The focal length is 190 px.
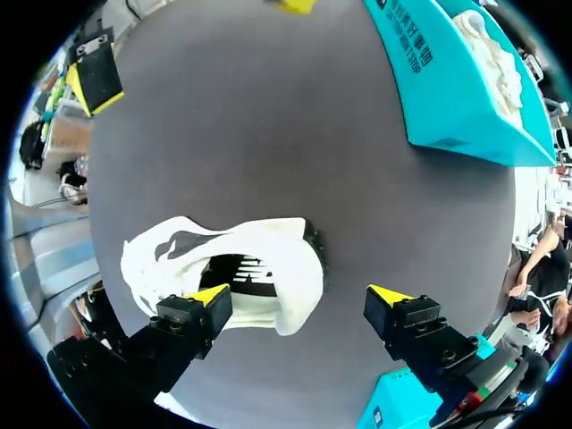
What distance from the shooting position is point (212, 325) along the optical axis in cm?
7.0

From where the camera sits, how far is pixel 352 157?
0.662ft

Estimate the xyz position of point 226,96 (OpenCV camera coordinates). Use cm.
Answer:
(-9.4, -16.0, 19.3)

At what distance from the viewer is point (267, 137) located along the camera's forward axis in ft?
0.660

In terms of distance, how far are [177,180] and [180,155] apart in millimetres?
35

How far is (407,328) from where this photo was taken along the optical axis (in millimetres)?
60

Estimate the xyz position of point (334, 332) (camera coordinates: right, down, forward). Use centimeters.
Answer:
(5.2, 16.5, 23.6)

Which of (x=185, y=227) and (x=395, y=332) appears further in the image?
(x=185, y=227)

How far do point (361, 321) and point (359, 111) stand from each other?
28.0cm

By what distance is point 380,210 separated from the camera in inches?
8.24

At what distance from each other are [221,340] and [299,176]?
0.923ft

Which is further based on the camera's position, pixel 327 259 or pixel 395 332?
pixel 327 259

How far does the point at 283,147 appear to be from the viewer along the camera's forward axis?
202 millimetres

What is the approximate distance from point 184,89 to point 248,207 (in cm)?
21.2

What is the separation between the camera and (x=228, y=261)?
183 mm

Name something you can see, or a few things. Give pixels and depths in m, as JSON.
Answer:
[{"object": "dark insole", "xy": [237, 267], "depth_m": 0.182}]

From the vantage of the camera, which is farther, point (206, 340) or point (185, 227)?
point (185, 227)

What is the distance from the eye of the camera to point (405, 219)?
0.688 ft
